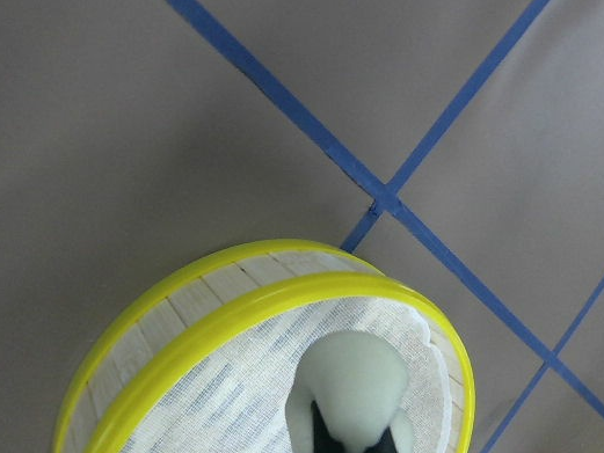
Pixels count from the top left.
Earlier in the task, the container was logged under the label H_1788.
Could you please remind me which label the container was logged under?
Label H_1788
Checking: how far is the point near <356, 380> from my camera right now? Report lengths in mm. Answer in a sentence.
From where the picture was taken, the point near <356, 380> is about 149 mm away.
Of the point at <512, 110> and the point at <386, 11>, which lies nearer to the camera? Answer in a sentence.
Out of the point at <512, 110> and the point at <386, 11>, closest to the camera is the point at <386, 11>.
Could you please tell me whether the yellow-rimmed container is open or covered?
Open at the top
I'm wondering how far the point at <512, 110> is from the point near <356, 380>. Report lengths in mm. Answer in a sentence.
Between the point near <356, 380> and the point at <512, 110>, the distance is 254 mm.
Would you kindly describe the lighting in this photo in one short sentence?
The lighting is rather dim, with the left side darker than the right.
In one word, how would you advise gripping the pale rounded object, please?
Gently
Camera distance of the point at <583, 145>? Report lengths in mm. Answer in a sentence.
The range from the camera to the point at <583, 145> is 384 mm.
